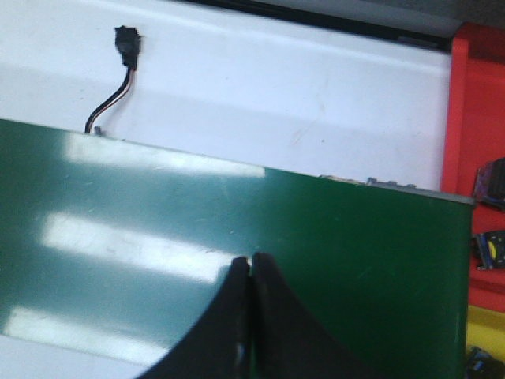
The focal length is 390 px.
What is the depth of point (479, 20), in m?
0.320
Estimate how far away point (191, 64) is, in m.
0.373
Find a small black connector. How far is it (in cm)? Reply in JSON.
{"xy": [127, 35], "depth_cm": 36.6}
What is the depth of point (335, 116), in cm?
36.0
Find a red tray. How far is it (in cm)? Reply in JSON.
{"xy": [476, 121], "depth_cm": 35.8}
